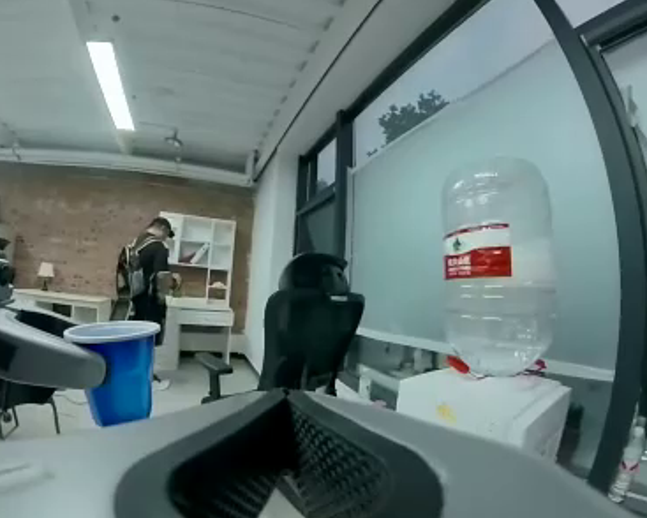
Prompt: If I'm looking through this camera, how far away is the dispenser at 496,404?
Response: Approx. 0.395 m

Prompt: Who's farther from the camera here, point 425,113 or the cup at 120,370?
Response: Point 425,113

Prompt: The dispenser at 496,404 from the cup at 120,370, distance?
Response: Approx. 0.537 m

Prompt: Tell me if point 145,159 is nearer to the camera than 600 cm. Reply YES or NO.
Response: YES

